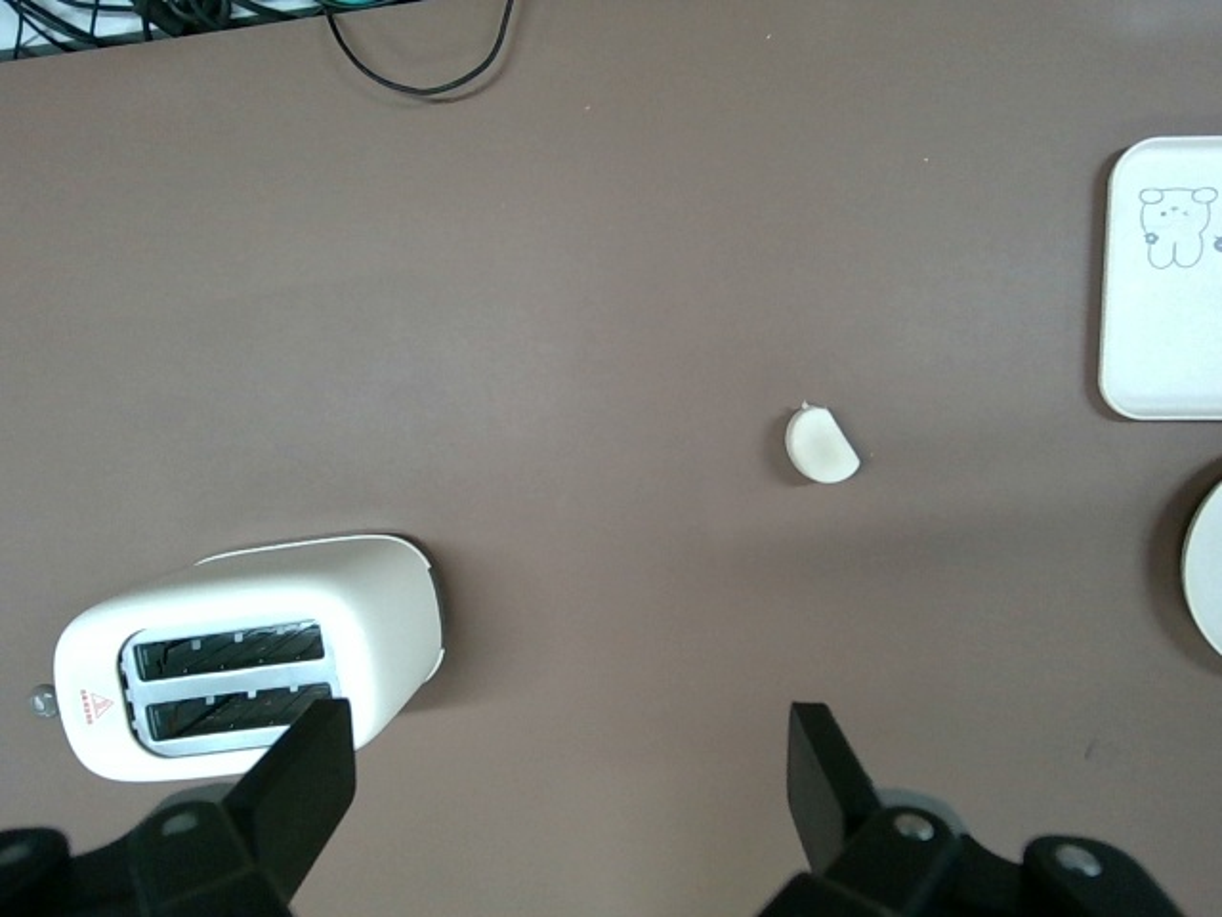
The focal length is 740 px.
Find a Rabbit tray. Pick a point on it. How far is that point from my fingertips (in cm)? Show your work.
Where the fingertips would meet: at (570, 746), depth ~ 16.4 cm
Rabbit tray: at (1165, 308), depth ~ 59.2 cm
Ahead = object depth - fingertip depth = 59.2 - 16.4 = 42.8 cm
Right of the fingertips ~ 45.3 cm
Down from the fingertips ~ -19.0 cm
Distance = sqrt(ahead**2 + right**2 + down**2) = sqrt(42.8**2 + 45.3**2 + (-19.0)**2) = 65.2 cm
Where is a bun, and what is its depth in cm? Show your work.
Position in the image: (821, 446)
Edges: (795, 412), (839, 481)
Size in the image = sqrt((839 - 795)**2 + (481 - 412)**2) = 82 px
Actual size ~ 6.4 cm
Depth = focal length * actual size / size in the image = 740 * 6.4 / 82 = 57.8 cm
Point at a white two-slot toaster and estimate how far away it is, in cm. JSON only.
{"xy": [251, 652], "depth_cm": 53.3}
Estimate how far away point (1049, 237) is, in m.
0.594
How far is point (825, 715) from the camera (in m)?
0.141
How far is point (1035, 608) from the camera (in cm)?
61.5
